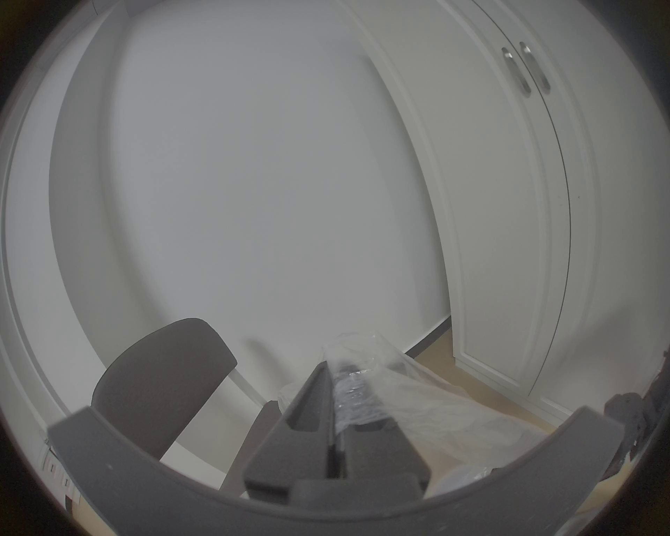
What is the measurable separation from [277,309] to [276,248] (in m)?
0.214

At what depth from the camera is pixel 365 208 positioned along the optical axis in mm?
688

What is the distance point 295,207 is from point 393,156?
499mm

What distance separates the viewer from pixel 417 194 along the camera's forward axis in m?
0.768

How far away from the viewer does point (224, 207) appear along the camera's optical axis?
0.516 metres

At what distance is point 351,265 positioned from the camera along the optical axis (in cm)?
69.9

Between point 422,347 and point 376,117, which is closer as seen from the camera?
point 376,117

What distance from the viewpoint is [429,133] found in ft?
1.302

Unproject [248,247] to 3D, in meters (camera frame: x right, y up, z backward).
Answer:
(-0.281, 0.071, -0.562)

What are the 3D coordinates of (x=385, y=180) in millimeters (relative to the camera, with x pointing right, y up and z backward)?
(219, 373, -702)

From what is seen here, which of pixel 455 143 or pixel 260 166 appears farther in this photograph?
pixel 260 166

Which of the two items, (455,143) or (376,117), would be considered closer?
(455,143)

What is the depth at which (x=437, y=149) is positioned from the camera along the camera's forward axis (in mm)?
408

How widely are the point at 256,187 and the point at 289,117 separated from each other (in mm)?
301

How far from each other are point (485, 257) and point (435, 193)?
243 mm

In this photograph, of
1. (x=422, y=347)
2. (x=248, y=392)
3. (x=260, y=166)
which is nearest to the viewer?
(x=248, y=392)

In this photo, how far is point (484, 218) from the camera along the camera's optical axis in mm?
381

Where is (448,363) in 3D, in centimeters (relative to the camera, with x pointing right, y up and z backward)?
(60.4, -49.8, -78.1)

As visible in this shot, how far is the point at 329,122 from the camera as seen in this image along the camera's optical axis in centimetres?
58.5

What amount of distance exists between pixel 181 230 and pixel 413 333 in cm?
111.0

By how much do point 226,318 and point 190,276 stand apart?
0.188m

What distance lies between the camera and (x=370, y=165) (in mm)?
670

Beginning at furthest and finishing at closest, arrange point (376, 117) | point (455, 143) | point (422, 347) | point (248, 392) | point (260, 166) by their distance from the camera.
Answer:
point (422, 347) > point (376, 117) > point (260, 166) > point (248, 392) > point (455, 143)
